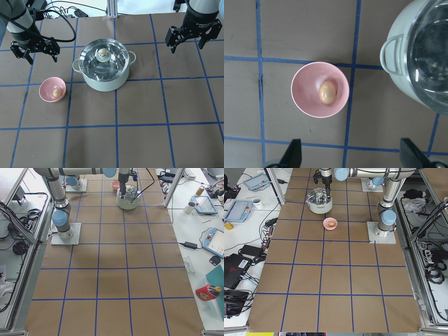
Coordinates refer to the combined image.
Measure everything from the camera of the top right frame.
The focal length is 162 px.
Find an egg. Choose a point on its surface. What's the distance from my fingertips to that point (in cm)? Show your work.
Where the fingertips would meet: at (349, 142), depth ≈ 16.0 cm
Egg: at (328, 91), depth ≈ 39.7 cm
Ahead = object depth − fingertip depth = 39.7 − 16.0 = 23.7 cm
Right of the fingertips ≈ -3.5 cm
Down from the fingertips ≈ -3.8 cm
Distance = √(ahead² + right² + down²) = √(23.7² + (-3.5)² + (-3.8)²) = 24.3 cm
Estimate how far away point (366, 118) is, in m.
0.44
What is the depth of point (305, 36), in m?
0.40
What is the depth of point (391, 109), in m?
0.43
